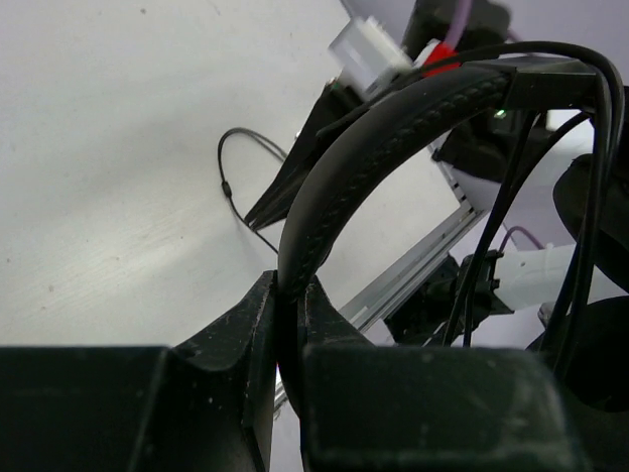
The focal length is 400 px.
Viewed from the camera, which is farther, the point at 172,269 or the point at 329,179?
the point at 172,269

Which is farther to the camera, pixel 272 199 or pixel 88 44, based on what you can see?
pixel 88 44

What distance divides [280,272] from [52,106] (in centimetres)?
44.1

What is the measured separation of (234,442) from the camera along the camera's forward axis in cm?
6.5

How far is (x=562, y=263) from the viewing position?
0.455 m

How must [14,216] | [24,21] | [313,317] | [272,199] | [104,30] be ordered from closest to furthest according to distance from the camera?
[313,317] → [272,199] → [14,216] → [24,21] → [104,30]

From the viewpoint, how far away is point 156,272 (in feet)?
1.428

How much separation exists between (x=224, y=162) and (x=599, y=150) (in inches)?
18.09

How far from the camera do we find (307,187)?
0.114m

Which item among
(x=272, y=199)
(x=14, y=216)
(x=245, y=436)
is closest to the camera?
(x=245, y=436)

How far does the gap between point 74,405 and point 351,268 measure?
0.558 metres

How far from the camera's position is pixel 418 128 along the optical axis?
10.1cm

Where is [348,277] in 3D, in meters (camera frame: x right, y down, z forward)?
(0.049, 0.061, 0.576)

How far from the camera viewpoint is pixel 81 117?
436 mm

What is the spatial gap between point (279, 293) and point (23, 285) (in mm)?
368

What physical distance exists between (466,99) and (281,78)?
563mm

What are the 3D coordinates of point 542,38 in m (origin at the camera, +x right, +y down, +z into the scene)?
(0.360, -0.311, 0.626)

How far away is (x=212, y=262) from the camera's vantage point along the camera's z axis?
1.552 ft

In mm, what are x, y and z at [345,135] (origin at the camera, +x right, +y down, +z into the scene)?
(9, -28, 111)

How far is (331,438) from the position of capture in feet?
0.097

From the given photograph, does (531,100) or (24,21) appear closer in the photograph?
(531,100)

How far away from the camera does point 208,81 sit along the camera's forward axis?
540 mm

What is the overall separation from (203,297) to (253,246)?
0.304 ft
